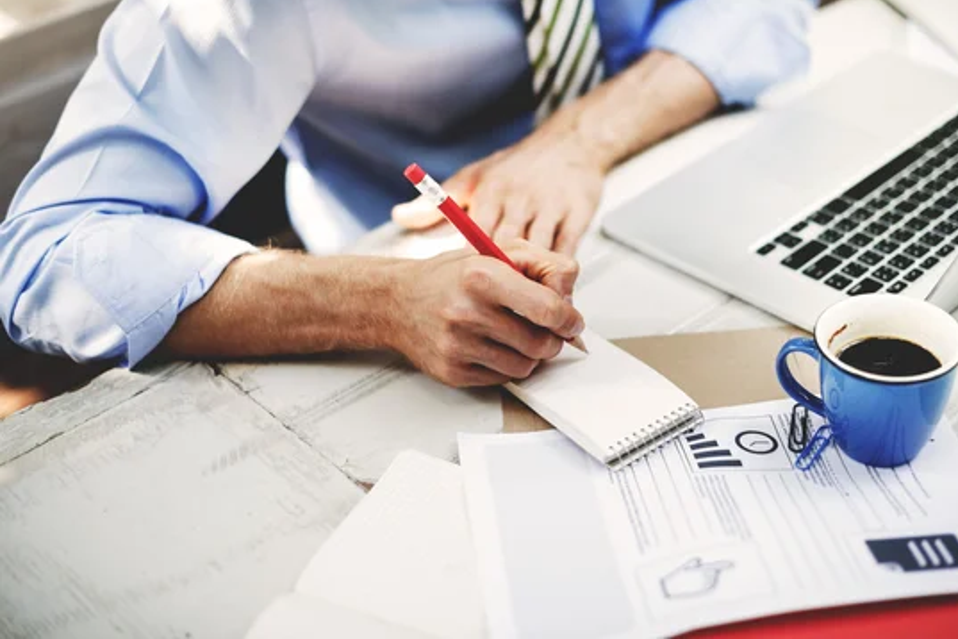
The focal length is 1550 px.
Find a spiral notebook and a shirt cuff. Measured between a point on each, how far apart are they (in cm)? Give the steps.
Spiral notebook: pixel (607, 402), depth ≈ 89.4 cm
Shirt cuff: pixel (150, 273), depth ≈ 98.7 cm
Gap in the image plane ≈ 29.6 cm
Depth gap = 98.7 - 89.4 = 9.3 cm
Distance = sqrt(gap in the image plane^2 + depth gap^2) = sqrt(29.6^2 + 9.3^2) = 31.0 cm
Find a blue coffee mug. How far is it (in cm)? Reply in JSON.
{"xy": [871, 395], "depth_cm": 82.9}
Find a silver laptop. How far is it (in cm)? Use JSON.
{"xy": [864, 195], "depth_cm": 105.0}
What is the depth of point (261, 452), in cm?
90.5
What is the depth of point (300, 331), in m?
0.97
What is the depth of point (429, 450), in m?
0.90
